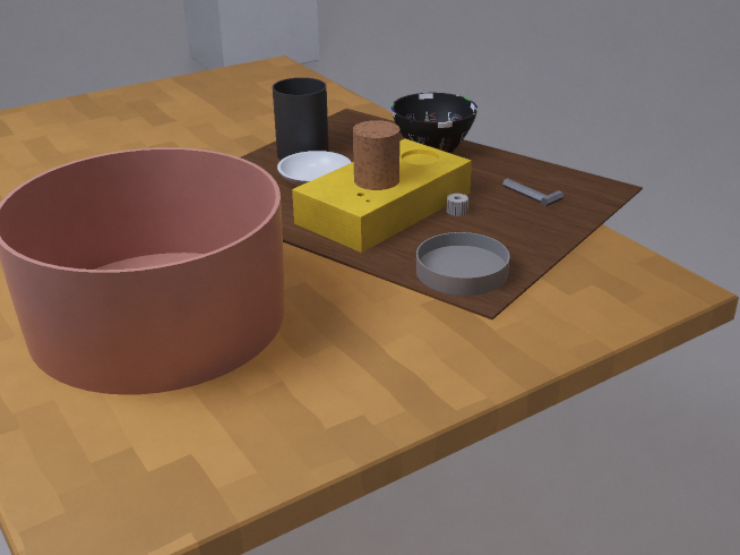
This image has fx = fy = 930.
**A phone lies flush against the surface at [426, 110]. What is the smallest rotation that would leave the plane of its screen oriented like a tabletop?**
66 deg

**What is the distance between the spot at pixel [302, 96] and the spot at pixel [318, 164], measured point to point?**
8 cm

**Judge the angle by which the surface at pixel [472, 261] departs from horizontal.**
0 deg

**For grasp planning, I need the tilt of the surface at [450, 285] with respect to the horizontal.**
89 deg

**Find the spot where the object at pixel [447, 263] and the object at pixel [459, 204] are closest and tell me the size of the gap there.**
7 cm

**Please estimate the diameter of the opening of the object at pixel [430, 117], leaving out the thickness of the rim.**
9 cm

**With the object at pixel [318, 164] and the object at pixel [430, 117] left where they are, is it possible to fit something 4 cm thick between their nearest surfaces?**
Yes

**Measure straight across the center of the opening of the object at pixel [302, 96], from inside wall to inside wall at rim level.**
6 cm

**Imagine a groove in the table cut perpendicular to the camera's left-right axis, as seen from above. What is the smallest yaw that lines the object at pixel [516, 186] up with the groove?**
40 deg

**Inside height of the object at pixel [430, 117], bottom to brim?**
5 cm

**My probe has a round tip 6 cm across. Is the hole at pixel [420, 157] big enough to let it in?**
No

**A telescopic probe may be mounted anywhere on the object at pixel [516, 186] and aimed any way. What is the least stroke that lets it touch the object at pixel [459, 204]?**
6 cm

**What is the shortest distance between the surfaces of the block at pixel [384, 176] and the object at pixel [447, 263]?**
5 cm

